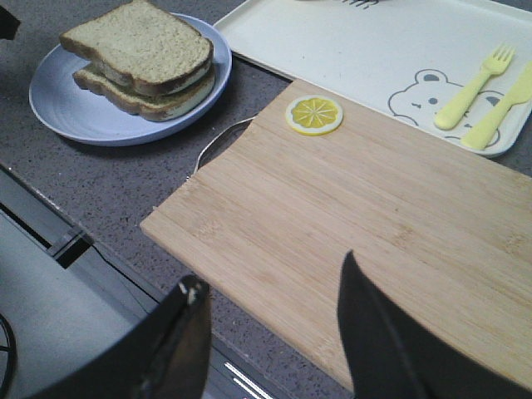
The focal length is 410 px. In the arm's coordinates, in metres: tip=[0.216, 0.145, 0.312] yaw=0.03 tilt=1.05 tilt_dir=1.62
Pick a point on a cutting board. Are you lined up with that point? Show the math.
Cutting board: at (357, 200)
Where the gripper would land, going straight down: below the image
Error right in the image: about 0.069 m
Error up in the image: about 0.169 m
Image right, in the arm's axes = (cos(yaw), sin(yaw)) = (cos(0.03), sin(0.03)) = (1.000, 0.030)
Image up, in the arm's axes = (-sin(yaw), cos(yaw)) = (-0.030, 1.000)
Move = error right * image right + error up * image up = 0.069 * (1.000, 0.030) + 0.169 * (-0.030, 1.000) = (0.064, 0.171) m
Goal = tip + move = (0.216, 0.145) + (0.064, 0.171) = (0.280, 0.316) m
Length of the move = sqrt(0.064^2 + 0.171^2) = 0.183 m
Lined up (within 0.02 m)? 0.183 >= 0.02, so no
